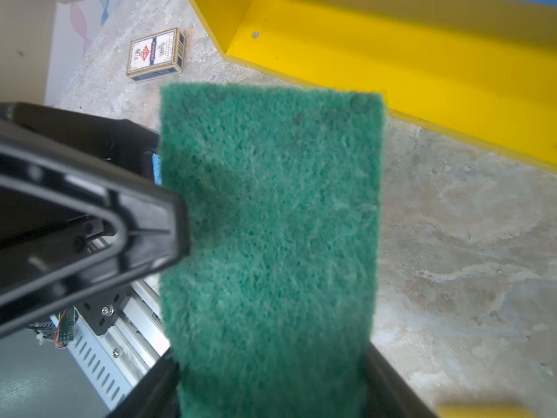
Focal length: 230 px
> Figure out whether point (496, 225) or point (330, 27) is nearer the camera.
point (496, 225)
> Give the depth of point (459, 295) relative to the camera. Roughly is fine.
22 cm
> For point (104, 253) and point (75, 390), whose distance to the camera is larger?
point (75, 390)
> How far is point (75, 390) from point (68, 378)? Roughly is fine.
2 cm
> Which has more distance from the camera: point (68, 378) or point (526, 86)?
point (68, 378)
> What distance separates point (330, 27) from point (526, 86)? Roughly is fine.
20 cm
